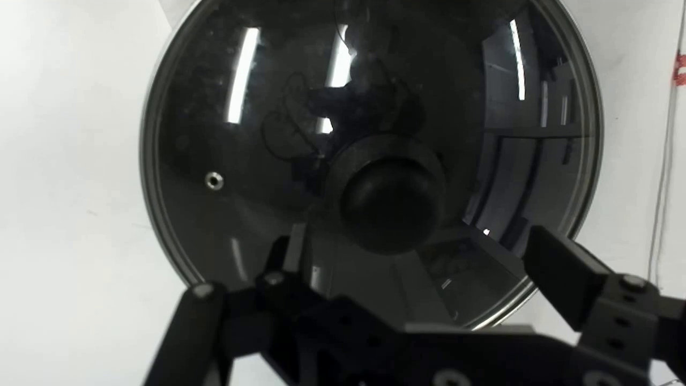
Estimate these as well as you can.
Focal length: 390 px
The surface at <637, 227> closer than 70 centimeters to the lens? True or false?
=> true
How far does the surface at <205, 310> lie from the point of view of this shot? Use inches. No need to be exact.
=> ~4 inches
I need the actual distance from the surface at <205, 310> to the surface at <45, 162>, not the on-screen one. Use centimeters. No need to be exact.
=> ~30 centimeters
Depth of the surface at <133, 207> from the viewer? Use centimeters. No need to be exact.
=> ~33 centimeters
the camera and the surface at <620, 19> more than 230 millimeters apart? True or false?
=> true
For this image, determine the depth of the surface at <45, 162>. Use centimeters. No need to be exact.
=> ~31 centimeters
